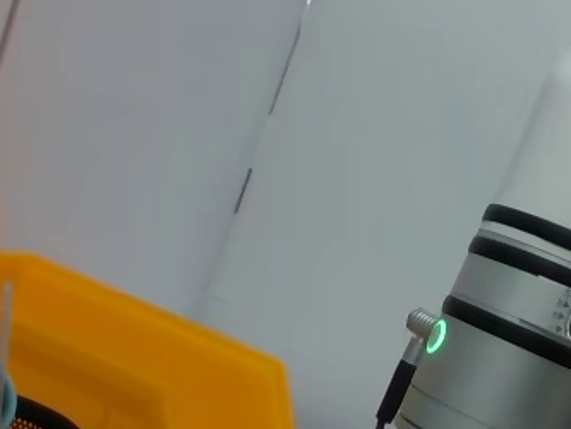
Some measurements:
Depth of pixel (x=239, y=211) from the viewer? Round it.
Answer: around 100 centimeters
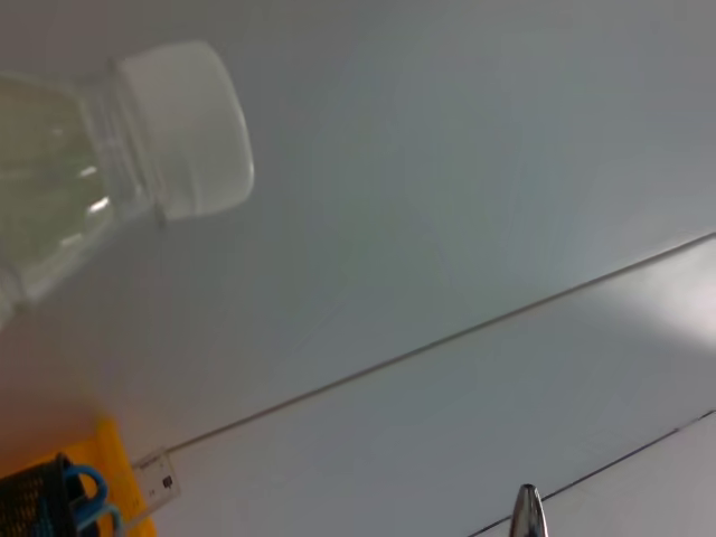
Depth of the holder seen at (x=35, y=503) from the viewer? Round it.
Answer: around 29 centimeters
